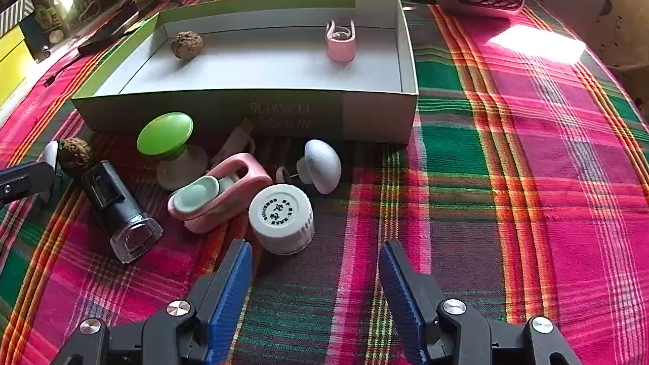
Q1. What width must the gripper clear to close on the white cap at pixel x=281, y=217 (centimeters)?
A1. 2.6 cm

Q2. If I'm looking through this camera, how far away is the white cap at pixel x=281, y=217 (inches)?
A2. 5.0 in

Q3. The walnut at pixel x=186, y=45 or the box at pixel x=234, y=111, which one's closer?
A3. the box

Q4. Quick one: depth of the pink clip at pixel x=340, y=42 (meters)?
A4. 0.215 m

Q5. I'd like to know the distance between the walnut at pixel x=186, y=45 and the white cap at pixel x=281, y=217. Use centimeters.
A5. 19.4 cm

